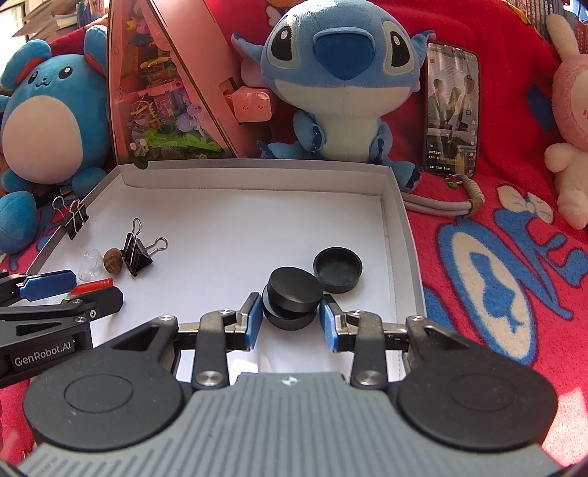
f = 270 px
the depth at the spot at pixel (291, 164)?
Options: 0.243 m | 0.144 m
0.243 m

Is the spot at pixel (82, 211) nearer to the camera than the spot at pixel (407, 298), or the other way round?
Options: the spot at pixel (82, 211) | the spot at pixel (407, 298)
the spot at pixel (407, 298)

Distance to the spot at pixel (373, 177) exceeds distance to the spot at pixel (383, 307) by how much?
Options: 0.067 m | 0.043 m
0.067 m

What's the range from the camera to the spot at pixel (331, 197)?
Options: 0.248 m | 0.167 m | 0.112 m | 0.075 m
0.248 m

So how far away from us is the spot at pixel (82, 227) in this picture?
Options: 0.367 m | 0.136 m | 0.603 m | 0.224 m
0.224 m

